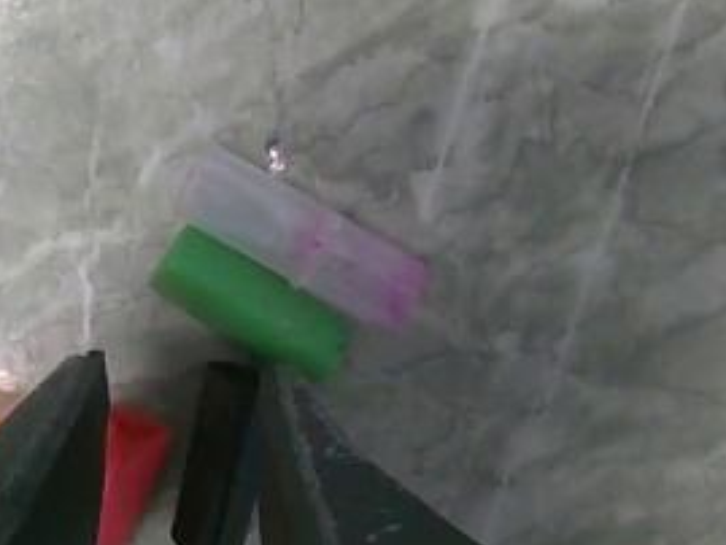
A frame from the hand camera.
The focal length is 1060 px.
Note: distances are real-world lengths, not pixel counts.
**Question:** How far is point (x=222, y=6) from point (x=581, y=435)?
**Answer:** 3.6 in

**Question:** If I'm looking through this camera, how far away is point (x=581, y=435)?
**Answer:** 7.1 in

**Question:** How far is point (x=117, y=322) from where the picture was taken?
**Answer:** 6.5 in

**Question:** So how far away from us is point (x=408, y=357) in this picture?
**Answer:** 6.8 in

**Question:** How far does point (x=222, y=6) lie from the point of view of this shot?
**Answer:** 6.2 in

**Question:** Give me the depth of point (x=422, y=246).
**Answer:** 6.7 in

